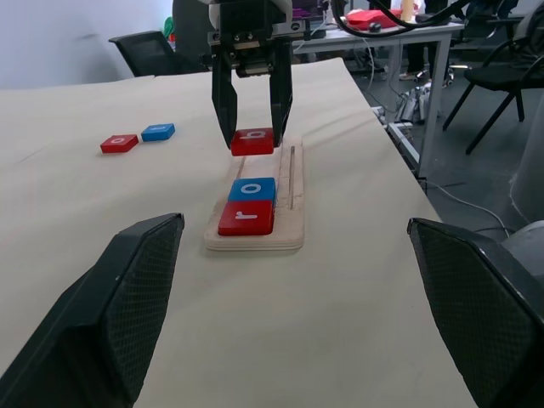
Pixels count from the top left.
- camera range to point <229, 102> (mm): 238
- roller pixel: Not in view
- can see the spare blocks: Yes
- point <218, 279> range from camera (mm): 185
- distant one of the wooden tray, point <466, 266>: wooden tray
